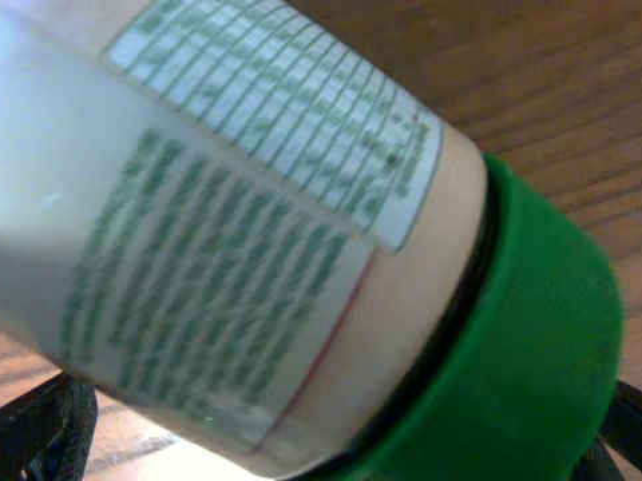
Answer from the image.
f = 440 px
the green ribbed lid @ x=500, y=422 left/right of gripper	right
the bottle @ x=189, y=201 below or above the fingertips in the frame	above
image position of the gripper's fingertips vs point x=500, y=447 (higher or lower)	higher
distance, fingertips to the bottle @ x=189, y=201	6 centimeters
